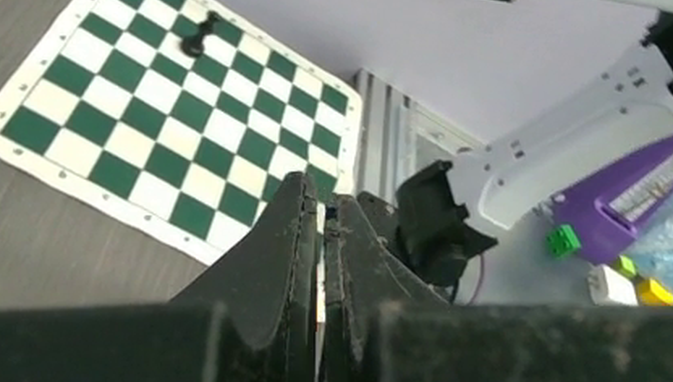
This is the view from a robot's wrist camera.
Operator: the spot at column 114, row 272 or the spot at column 217, row 156 nearer to camera
Robot: The spot at column 114, row 272.
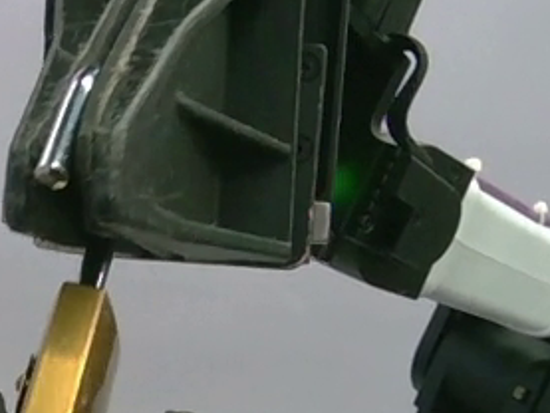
Operator: the spot at column 356, row 72 or the spot at column 28, row 120 nearer to camera
Robot: The spot at column 28, row 120.
